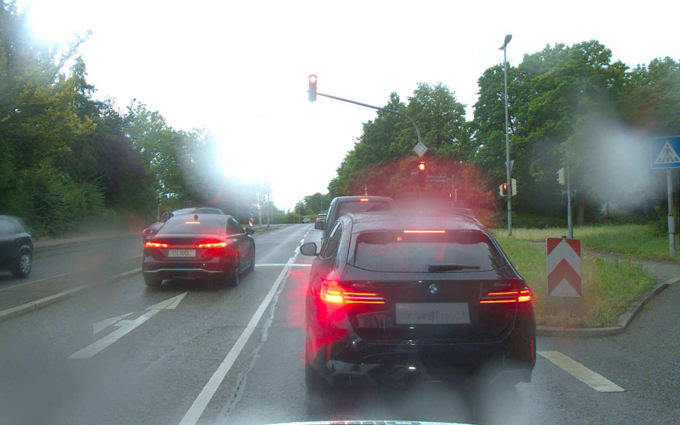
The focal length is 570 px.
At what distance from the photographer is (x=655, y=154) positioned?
16.0 meters

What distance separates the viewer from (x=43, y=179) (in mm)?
30203

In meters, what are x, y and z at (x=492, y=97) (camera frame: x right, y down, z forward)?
(12.81, -9.26, 49.85)

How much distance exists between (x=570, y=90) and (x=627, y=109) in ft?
86.4

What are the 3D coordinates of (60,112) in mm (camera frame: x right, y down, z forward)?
(-13653, -4397, 27405)

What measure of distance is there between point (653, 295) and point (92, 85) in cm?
3692

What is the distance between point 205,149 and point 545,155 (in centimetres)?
4947

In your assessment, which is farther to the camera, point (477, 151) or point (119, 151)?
point (477, 151)

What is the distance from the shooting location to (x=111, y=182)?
130 ft

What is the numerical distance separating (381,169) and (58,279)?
54015 millimetres

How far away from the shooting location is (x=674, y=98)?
17615 mm

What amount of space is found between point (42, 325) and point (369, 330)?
564 cm

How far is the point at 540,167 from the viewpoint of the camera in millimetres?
50001

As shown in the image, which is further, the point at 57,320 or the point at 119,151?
the point at 119,151

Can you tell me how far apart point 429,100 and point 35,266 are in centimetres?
5031

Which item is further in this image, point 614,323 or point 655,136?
point 655,136

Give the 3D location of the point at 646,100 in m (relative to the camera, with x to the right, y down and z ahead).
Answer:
(9.43, -3.25, 17.91)

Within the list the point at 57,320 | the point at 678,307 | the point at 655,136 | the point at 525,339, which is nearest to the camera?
the point at 525,339

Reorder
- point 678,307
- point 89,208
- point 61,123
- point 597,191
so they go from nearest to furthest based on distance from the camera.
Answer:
point 678,307 < point 597,191 < point 61,123 < point 89,208

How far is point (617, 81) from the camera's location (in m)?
42.1

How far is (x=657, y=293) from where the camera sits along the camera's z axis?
387 inches

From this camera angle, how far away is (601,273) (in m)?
9.38

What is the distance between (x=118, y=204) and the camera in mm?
40502
